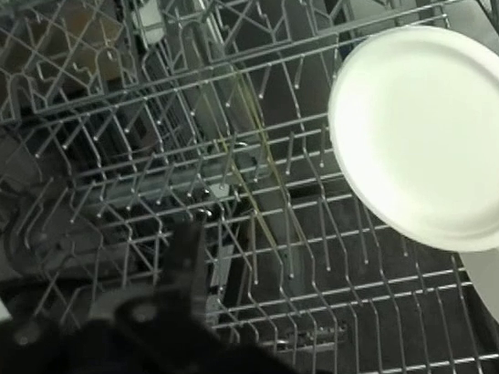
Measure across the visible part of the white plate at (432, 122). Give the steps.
Actual size ≈ 17.5 cm
Edges: (410, 26), (462, 251)
Apparent size = √((462 − 410)² + (251 − 26)²) = 231 px
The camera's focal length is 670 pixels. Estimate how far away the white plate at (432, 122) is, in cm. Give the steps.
Distance from the camera = focal length × actual size ÷ apparent size = 670 × 17.5 ÷ 231 = 50.8 cm
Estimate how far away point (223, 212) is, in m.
0.699
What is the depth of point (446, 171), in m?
0.510
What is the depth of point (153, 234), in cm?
73.7
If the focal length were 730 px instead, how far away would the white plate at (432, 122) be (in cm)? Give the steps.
Distance from the camera = focal length × actual size ÷ apparent size = 730 × 17.5 ÷ 231 = 55.3 cm
